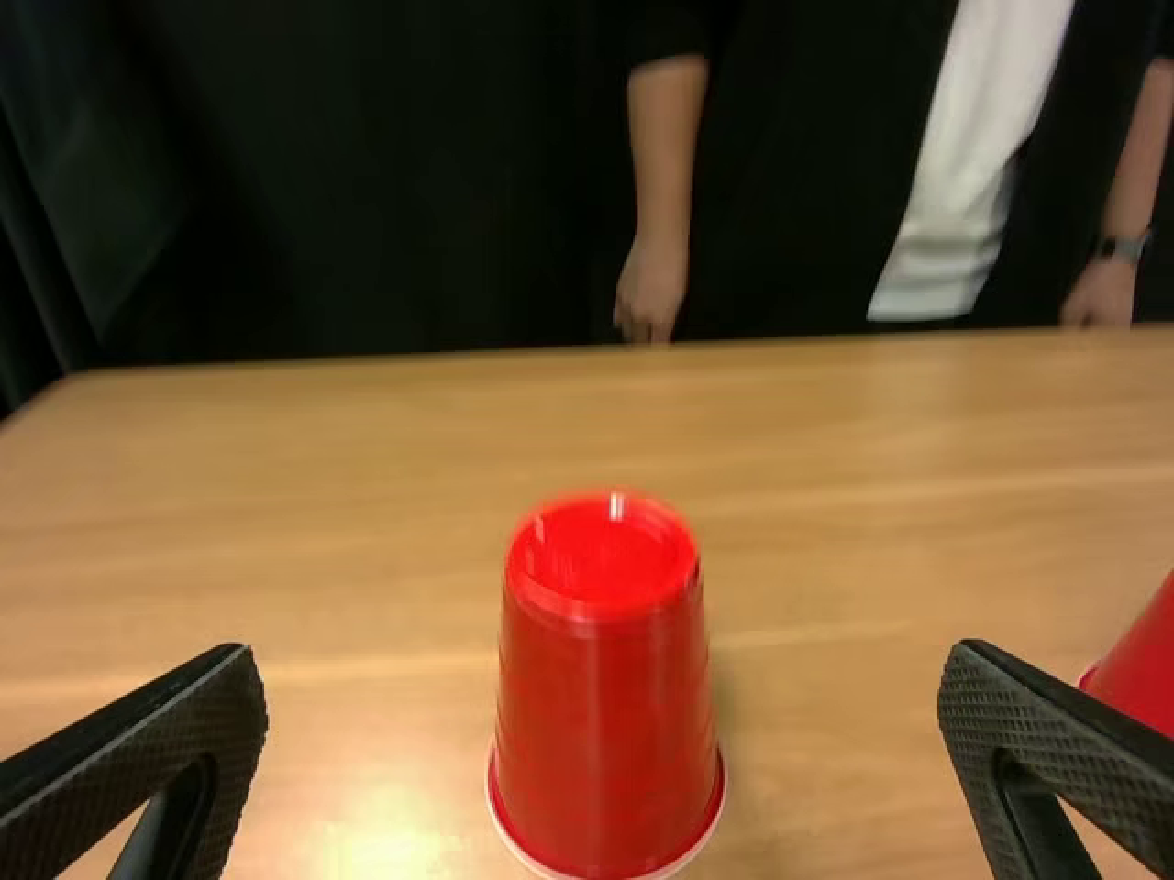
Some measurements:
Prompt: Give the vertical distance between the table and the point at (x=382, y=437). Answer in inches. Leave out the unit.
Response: 0.0

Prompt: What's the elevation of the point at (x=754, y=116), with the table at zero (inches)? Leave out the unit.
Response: 7.3

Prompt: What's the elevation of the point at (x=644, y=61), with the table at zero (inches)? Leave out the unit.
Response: 9.0

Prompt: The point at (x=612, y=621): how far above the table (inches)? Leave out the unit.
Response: 4.5

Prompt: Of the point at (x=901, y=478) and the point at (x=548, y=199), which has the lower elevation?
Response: point at (x=901, y=478)

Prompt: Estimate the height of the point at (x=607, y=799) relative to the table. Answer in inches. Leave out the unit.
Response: 1.9

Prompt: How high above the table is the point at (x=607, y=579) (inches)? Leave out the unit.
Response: 4.5

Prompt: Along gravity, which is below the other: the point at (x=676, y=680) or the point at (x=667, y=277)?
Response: point at (x=667, y=277)

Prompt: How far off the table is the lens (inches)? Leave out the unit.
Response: 10.4

